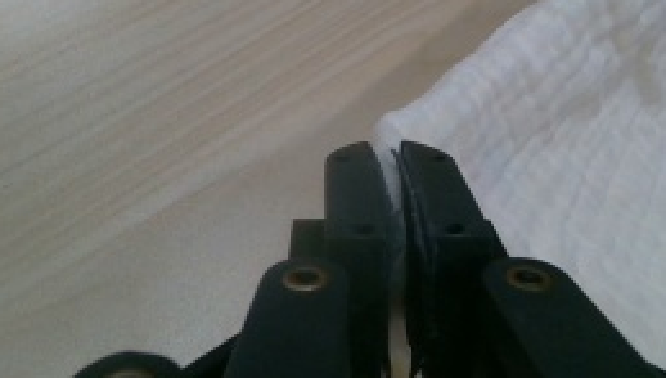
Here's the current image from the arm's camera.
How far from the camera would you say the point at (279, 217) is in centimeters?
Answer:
I'd say 14.5 cm.
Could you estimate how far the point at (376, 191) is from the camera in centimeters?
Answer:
The camera is 8.9 cm from the point at (376, 191).
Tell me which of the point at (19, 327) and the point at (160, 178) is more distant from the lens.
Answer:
It's the point at (160, 178).
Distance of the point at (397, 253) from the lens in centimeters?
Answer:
9.1 cm, roughly.
